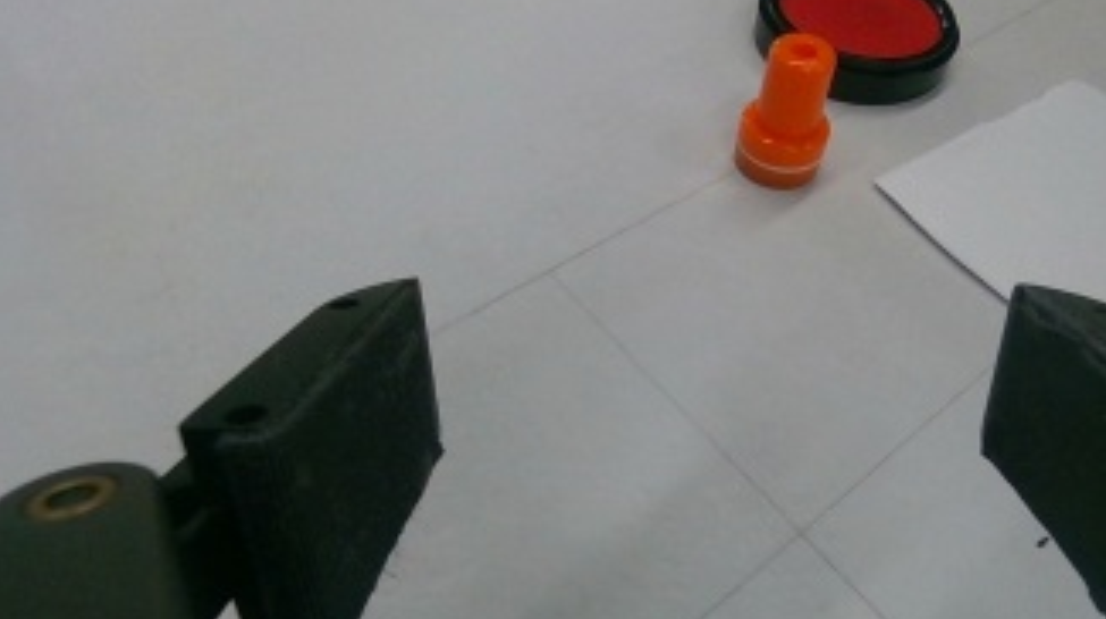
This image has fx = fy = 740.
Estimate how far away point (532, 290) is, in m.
0.185
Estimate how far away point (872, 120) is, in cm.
23.6
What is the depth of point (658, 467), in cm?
16.1
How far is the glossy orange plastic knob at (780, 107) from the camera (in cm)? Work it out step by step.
Real size ≈ 2.0 cm
Opposite edges: (756, 101), (825, 119)
Size in pixels = sqrt((825 - 756)^2 + (119 - 101)^2) = 71 px
Depth = focal length * real size / size in pixels = 740 * 2.0 / 71 = 20.8 cm
